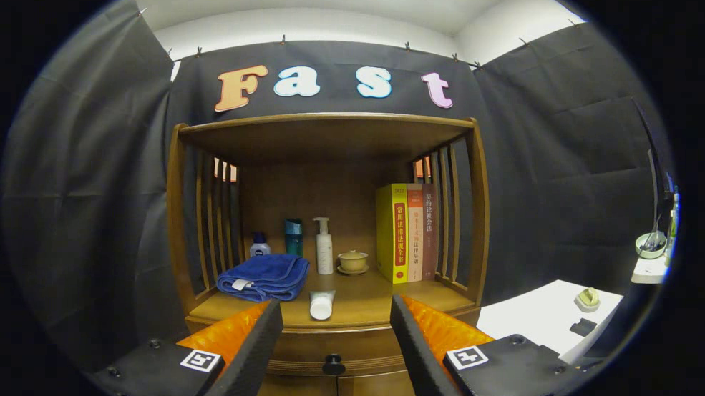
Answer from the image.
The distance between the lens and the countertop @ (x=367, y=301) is 0.45 m.
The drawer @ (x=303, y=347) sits 0.31 m from the camera.
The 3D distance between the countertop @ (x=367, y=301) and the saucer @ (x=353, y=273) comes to 0.20 m.
